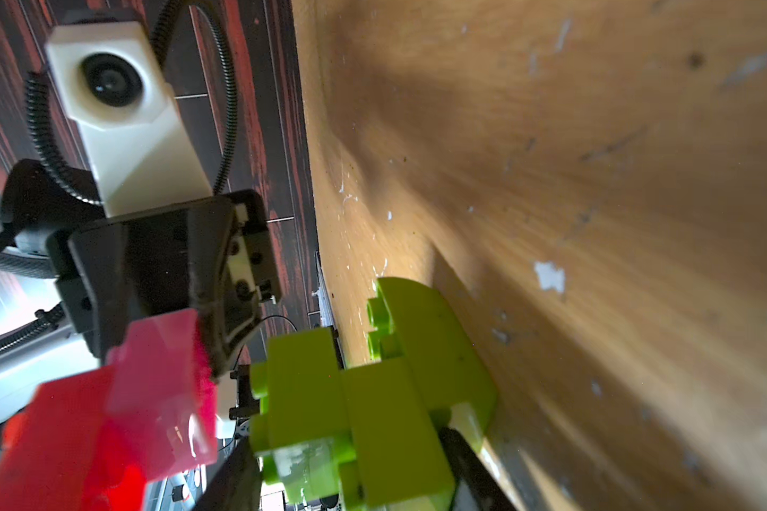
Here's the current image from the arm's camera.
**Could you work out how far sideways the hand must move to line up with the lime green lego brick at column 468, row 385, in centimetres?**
right 3.1

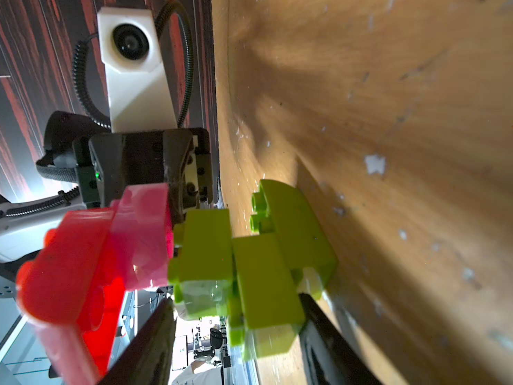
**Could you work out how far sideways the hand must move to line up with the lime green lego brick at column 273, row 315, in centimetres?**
right 1.3

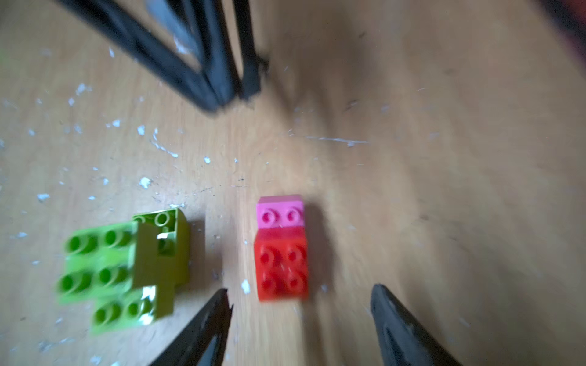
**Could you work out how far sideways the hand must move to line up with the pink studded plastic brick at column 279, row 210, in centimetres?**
left 1.2

